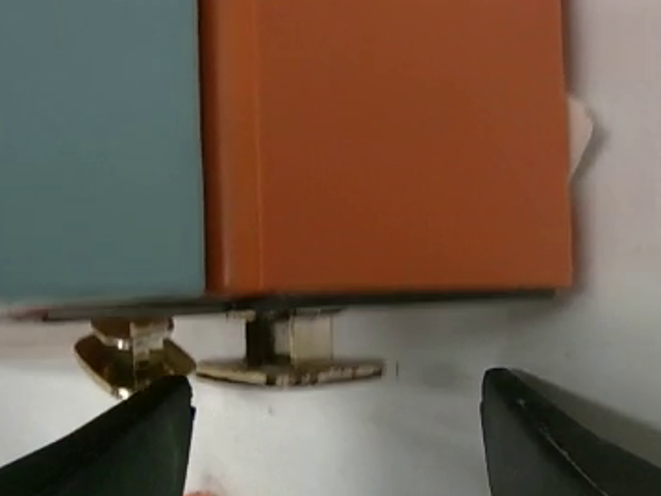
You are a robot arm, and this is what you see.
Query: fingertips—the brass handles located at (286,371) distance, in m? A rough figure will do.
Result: About 0.01 meters.
